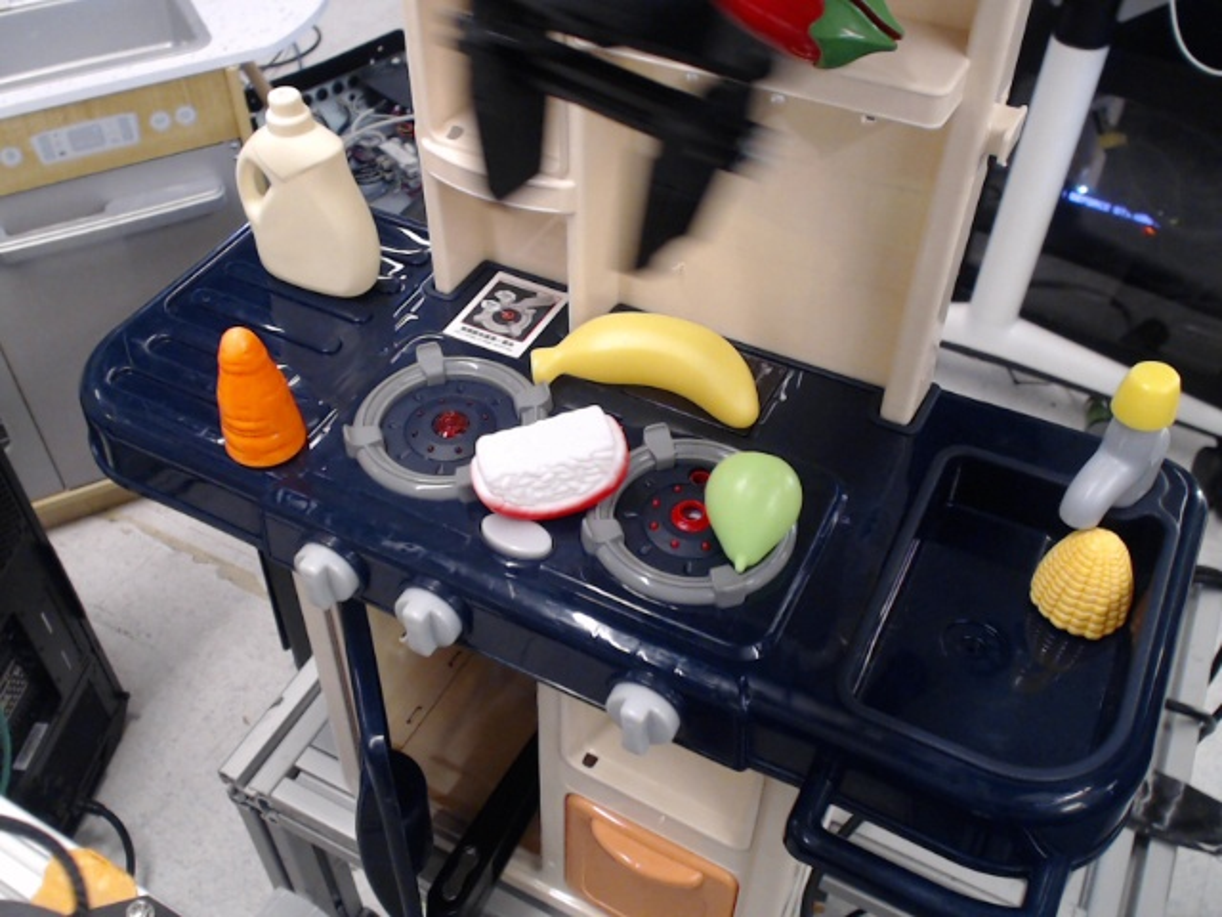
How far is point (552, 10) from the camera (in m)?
0.295
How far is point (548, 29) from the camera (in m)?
0.328
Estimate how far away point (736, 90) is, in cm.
29.4
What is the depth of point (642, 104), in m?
0.304
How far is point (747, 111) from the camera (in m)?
0.289
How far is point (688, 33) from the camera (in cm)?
29.0
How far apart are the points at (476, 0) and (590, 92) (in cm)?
4.4
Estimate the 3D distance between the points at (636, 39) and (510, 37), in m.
0.049
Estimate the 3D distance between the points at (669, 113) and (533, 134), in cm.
6.0
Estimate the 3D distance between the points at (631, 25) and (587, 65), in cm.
2.8
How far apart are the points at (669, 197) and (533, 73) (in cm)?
5.5
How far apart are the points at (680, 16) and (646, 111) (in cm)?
2.5
